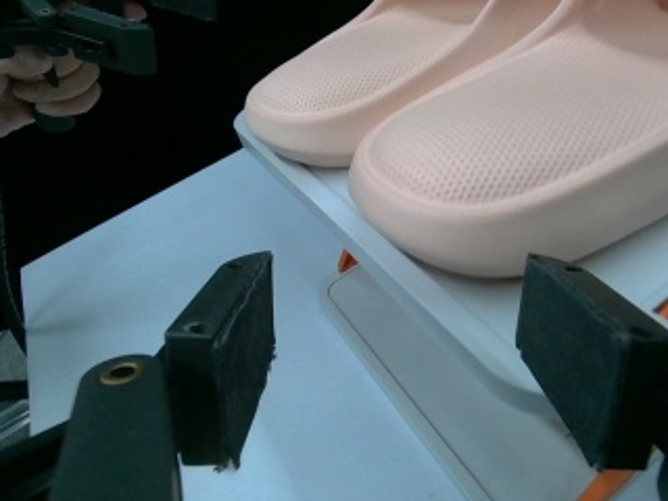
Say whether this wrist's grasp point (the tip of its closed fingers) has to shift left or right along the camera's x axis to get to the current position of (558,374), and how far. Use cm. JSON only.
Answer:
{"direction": "right", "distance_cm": 2.7}

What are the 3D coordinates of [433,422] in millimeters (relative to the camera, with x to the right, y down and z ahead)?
(62, 107, 279)

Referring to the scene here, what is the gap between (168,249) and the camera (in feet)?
1.643

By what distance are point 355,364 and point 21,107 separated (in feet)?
0.968

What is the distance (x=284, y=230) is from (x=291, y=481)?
0.810 ft

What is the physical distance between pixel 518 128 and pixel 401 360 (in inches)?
8.48

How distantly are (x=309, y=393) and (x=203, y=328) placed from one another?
0.893ft

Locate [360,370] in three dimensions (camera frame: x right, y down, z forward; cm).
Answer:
(1.9, 8.7, 33.0)

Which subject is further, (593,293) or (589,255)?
(589,255)

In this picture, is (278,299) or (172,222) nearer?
(278,299)

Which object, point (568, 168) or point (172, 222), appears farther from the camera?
point (172, 222)

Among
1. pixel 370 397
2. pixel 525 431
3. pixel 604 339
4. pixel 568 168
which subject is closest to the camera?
pixel 604 339

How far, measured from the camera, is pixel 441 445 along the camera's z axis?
26.5 cm

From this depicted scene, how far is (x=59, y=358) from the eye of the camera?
42.8cm

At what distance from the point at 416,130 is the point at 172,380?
0.107 m

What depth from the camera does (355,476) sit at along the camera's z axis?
278 millimetres

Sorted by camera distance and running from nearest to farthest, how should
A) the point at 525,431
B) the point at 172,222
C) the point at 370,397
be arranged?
the point at 525,431 → the point at 370,397 → the point at 172,222

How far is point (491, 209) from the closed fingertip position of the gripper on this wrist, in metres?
0.035

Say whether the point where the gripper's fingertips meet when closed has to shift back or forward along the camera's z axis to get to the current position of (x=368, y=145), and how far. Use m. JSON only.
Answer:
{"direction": "forward", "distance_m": 0.044}

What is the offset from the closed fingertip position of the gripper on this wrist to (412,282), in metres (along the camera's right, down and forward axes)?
(0.011, 0.004, 0.030)

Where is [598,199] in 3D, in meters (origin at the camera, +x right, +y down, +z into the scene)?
(0.071, -0.014, 0.119)

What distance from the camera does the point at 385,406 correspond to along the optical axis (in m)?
0.305

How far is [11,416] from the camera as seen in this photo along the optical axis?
1.326m

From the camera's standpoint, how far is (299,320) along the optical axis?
37.9cm

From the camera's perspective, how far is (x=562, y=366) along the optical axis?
7.9 centimetres

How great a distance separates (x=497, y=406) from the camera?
27.3 cm

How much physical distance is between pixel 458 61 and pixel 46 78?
0.769 feet
